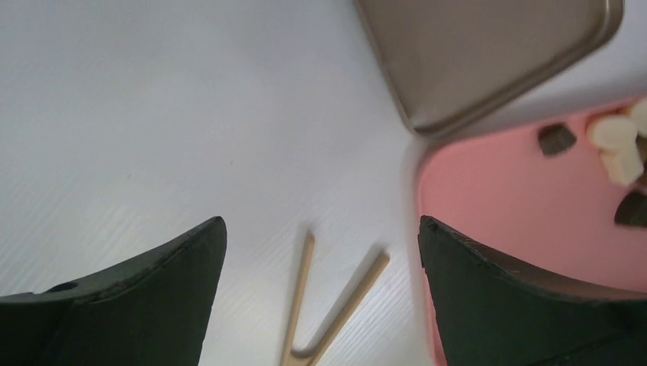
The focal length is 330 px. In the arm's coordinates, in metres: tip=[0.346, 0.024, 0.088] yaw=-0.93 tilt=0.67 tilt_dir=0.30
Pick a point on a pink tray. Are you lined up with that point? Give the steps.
Pink tray: pixel (490, 184)
Where the gripper would land, going straight down: (292, 181)
Gap right in the image ≈ 0.161 m
Gap up in the image ≈ -0.014 m
Image right, in the arm's axes = (cos(yaw), sin(yaw)) = (cos(-0.93), sin(-0.93)) = (0.598, -0.802)
Image up, in the arm's axes = (-sin(yaw), cos(yaw)) = (0.802, 0.598)
Move = gap right × image right + gap up × image up = 0.161 × (0.598, -0.802) + (-0.014) × (0.802, 0.598) = (0.085, -0.137) m
New position = tip + move = (0.346, 0.024) + (0.085, -0.137) = (0.431, -0.113) m
Distance to move = √(0.085² + (-0.137)²) = 0.161 m
Lined up (within 0.02 m)? 0.161 ≥ 0.02, so no
